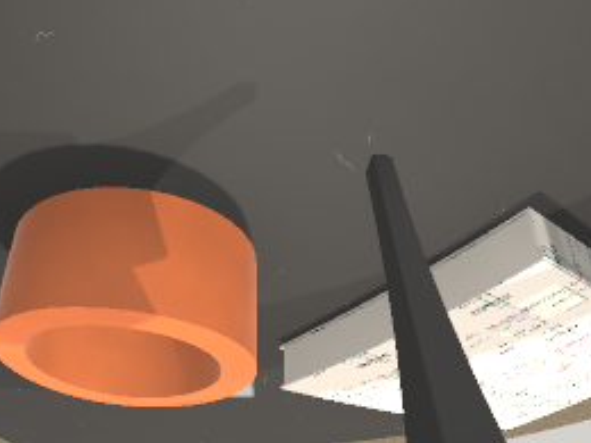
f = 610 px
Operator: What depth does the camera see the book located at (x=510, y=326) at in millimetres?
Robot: about 272 millimeters
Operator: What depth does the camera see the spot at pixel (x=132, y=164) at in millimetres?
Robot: about 201 millimeters
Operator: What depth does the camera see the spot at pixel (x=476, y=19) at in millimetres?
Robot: about 159 millimeters
